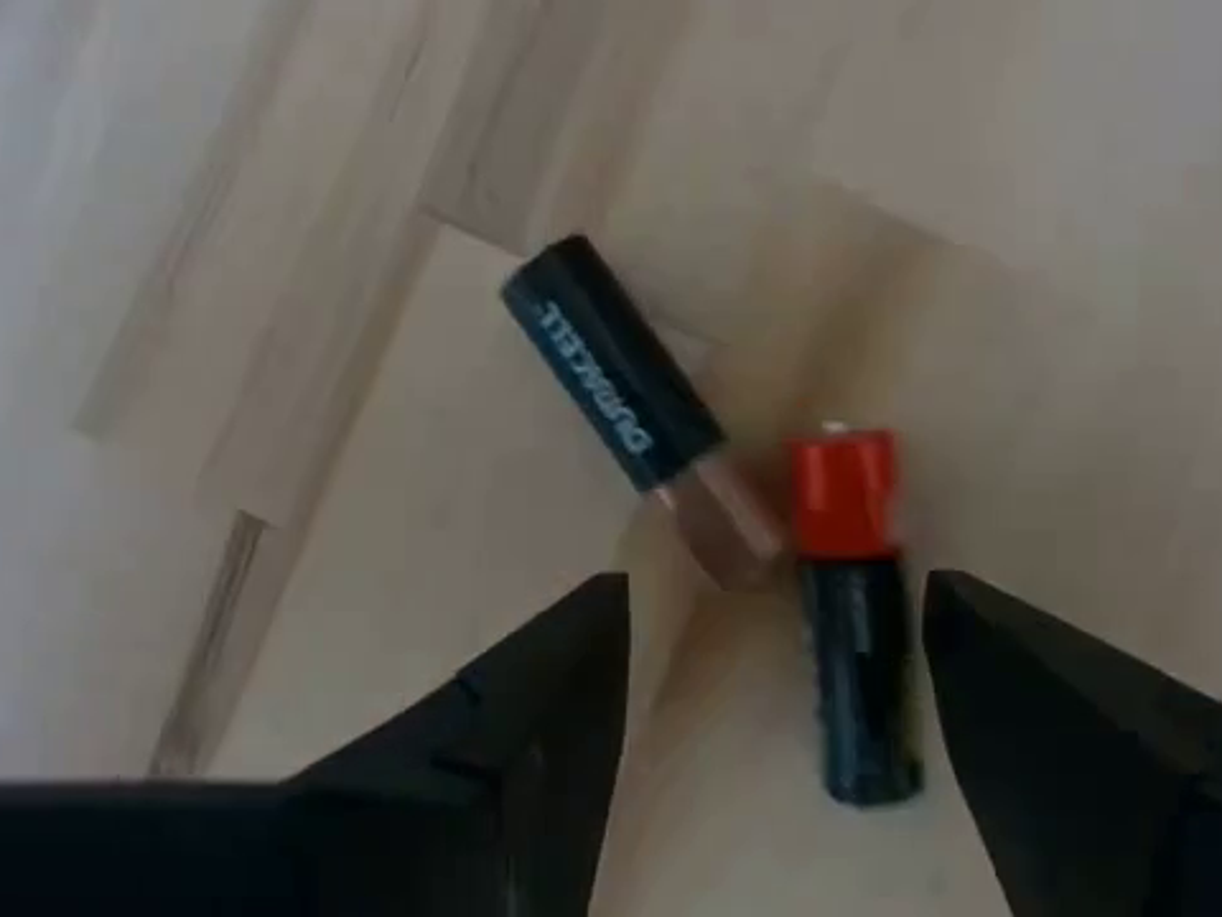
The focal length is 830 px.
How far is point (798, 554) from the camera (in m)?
0.11
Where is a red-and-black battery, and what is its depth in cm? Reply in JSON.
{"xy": [846, 462], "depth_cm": 10.2}
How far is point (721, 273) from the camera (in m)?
0.11
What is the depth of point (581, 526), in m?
0.12
